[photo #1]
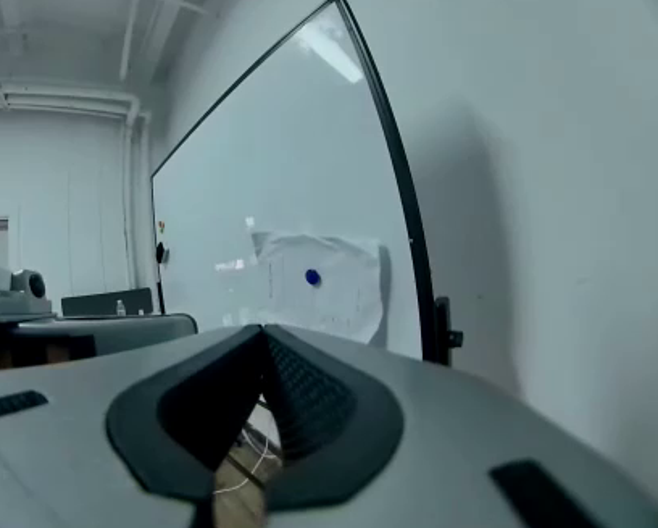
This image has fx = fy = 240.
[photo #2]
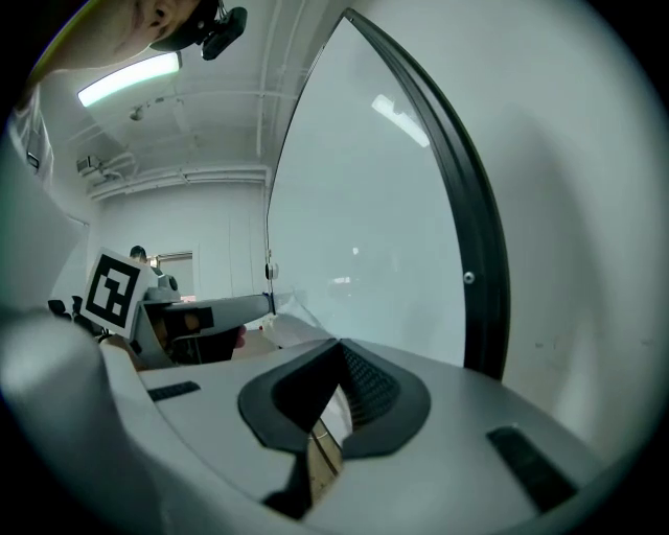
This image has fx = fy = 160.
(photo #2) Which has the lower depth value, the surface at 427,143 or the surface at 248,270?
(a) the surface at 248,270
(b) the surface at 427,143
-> b
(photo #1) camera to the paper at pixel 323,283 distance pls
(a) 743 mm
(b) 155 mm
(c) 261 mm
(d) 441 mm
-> d
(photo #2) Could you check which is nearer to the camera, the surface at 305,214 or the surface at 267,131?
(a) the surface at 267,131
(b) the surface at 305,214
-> b
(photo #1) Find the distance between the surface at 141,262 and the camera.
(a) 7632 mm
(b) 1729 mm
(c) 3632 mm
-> b
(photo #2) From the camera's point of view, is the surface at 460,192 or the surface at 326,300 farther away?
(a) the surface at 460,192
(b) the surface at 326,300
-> b
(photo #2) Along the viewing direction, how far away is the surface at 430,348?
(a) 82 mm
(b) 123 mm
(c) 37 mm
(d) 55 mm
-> a
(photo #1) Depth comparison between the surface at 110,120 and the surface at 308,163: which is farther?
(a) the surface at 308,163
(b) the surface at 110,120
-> b
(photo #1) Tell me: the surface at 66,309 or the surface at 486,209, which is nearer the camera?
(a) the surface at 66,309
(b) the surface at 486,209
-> b
